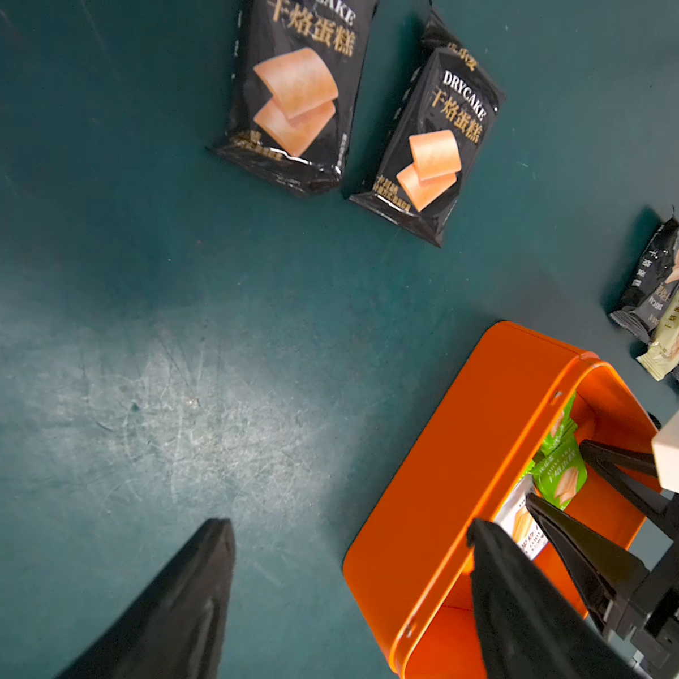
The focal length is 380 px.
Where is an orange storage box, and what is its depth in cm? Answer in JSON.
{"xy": [404, 567], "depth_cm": 19.4}
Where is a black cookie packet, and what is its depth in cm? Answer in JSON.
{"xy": [653, 286], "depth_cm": 27.3}
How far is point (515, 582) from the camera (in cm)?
7.3
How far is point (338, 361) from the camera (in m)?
0.181
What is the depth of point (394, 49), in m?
0.151
